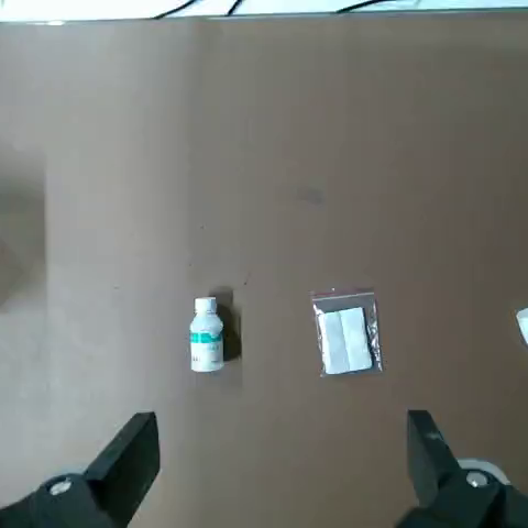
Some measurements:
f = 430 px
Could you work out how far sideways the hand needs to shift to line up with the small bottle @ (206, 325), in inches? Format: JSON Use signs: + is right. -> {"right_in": -5.3}
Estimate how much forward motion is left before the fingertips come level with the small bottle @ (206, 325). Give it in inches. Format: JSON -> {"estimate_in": 16.6}
